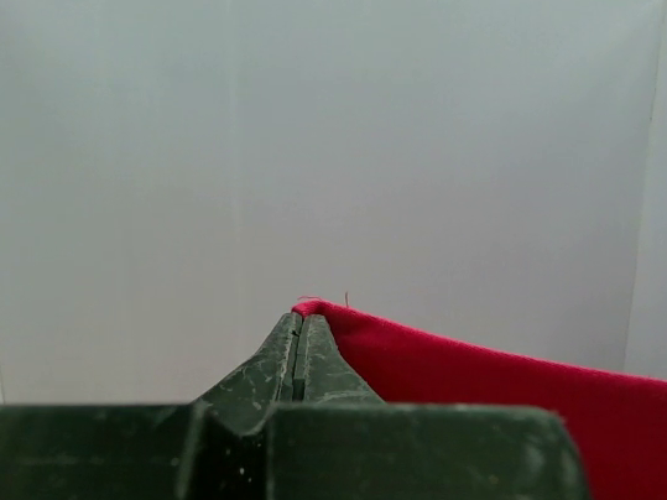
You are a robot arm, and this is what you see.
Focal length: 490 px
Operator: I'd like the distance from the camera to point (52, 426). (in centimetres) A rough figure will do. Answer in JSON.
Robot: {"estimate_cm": 3}
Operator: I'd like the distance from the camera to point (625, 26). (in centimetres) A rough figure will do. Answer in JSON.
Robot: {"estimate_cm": 94}
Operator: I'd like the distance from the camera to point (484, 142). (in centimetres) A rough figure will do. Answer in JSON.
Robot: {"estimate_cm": 91}
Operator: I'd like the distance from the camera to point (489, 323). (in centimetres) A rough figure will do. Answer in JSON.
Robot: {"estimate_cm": 96}
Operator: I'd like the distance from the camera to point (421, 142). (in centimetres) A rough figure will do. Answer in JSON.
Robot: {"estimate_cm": 88}
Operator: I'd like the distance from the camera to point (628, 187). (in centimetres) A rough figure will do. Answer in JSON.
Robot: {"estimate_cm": 100}
